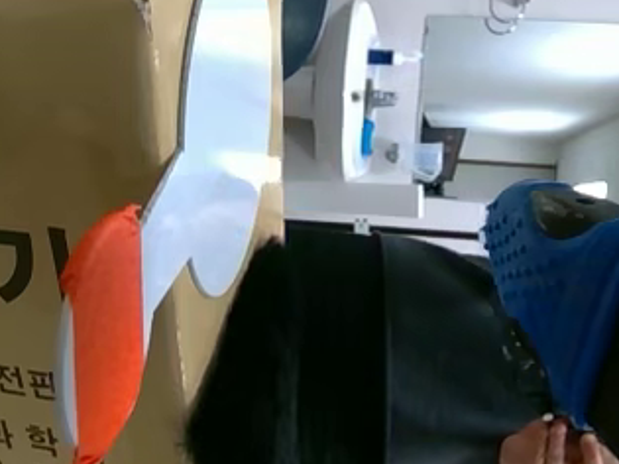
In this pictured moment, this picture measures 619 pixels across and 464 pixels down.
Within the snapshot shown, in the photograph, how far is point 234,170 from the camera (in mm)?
151

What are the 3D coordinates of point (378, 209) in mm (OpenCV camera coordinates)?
(204, -71, 2350)

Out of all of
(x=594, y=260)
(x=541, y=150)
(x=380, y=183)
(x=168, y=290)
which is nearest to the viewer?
(x=594, y=260)

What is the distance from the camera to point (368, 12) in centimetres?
233.5

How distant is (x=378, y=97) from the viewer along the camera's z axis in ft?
8.292

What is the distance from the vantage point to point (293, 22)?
586mm

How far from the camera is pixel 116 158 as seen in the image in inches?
4.47

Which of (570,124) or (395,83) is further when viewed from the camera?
(570,124)

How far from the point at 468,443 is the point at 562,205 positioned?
915 millimetres

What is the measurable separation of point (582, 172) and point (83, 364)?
3.166m

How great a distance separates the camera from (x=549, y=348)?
0.340ft

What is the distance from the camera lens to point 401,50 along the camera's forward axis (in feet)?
8.466

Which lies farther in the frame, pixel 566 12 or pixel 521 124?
pixel 521 124

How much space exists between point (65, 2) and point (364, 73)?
2421 mm

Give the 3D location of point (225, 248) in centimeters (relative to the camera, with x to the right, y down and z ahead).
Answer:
(-1.7, 0.3, 15.3)

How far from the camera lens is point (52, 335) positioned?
13.8 cm

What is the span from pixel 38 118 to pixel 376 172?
2487 millimetres

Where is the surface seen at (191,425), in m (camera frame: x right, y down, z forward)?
(-0.023, 0.037, 0.147)

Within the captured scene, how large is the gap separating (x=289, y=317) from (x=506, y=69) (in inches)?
108.26

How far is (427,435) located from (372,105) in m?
1.712

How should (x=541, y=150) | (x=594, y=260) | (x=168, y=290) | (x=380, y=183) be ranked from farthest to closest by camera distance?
1. (x=541, y=150)
2. (x=380, y=183)
3. (x=168, y=290)
4. (x=594, y=260)

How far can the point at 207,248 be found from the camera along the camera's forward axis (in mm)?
140

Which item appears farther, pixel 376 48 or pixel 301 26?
pixel 376 48
